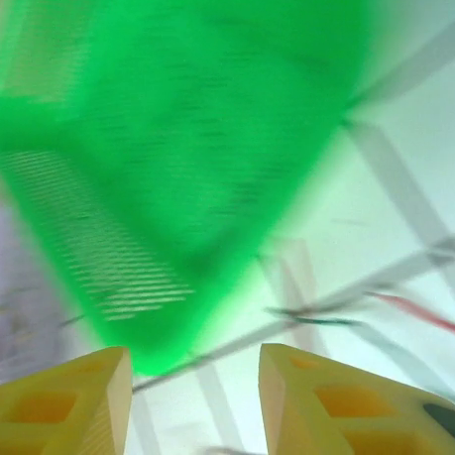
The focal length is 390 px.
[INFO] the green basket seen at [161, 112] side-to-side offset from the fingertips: 3 cm left
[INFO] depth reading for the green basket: 37 cm
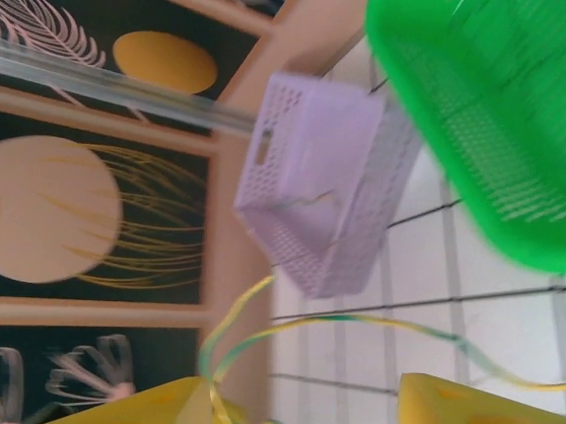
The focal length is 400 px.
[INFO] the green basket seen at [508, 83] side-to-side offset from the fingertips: 20 cm right
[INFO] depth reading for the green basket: 37 cm
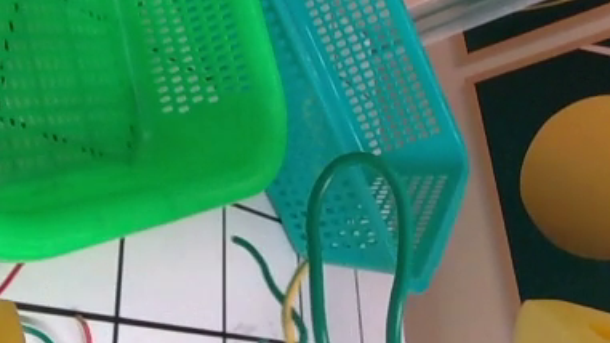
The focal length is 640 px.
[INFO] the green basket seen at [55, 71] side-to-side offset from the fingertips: 13 cm left
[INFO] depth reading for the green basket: 40 cm
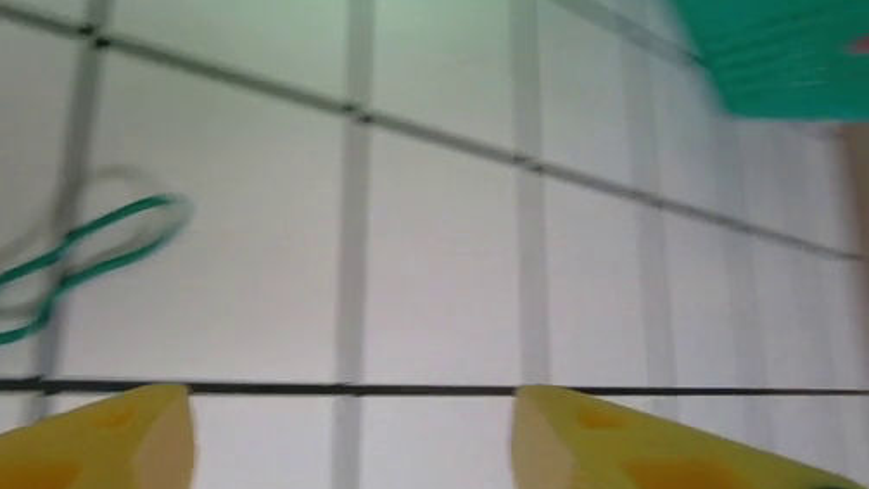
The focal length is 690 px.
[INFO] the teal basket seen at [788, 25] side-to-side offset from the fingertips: 25 cm right
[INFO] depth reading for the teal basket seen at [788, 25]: 38 cm
